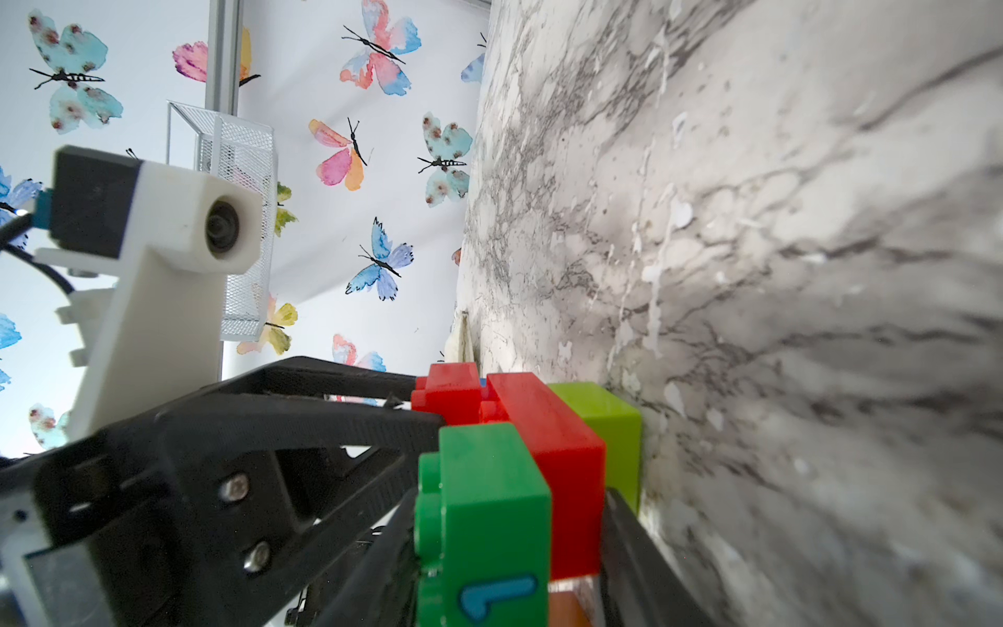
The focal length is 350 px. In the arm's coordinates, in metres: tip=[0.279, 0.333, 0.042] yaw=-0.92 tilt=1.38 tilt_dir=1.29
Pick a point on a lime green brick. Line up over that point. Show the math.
Lime green brick: pixel (607, 414)
Going straight down, the gripper lands at: (633, 511)
Gap right in the image ~ 0.013 m (as if seen from straight overhead; perspective puts the point's pixel left of the landing spot)
Gap up in the image ~ 0.023 m
Image right, in the arm's axes = (cos(yaw), sin(yaw)) = (cos(-0.92), sin(-0.92)) = (0.606, -0.796)
Image up, in the arm's axes = (-sin(yaw), cos(yaw)) = (0.796, 0.606)
Move = gap right * image right + gap up * image up = 0.013 * (0.606, -0.796) + 0.023 * (0.796, 0.606) = (0.026, 0.004) m
New position = tip + move = (0.279, 0.333) + (0.026, 0.004) = (0.305, 0.337) m
Distance to move = sqrt(0.026**2 + 0.004**2) = 0.026 m
Lined up to begin with (within 0.02 m)? 0.026 >= 0.02, so no
